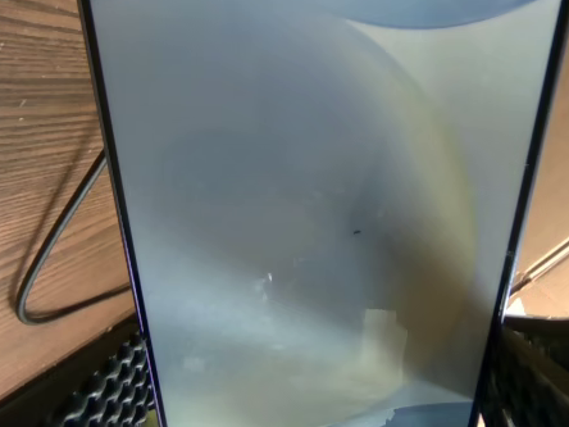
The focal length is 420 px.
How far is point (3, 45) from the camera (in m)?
0.116
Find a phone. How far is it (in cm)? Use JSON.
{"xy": [324, 99], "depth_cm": 6.9}
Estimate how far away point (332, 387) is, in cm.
9.2
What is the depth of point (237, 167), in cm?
7.4
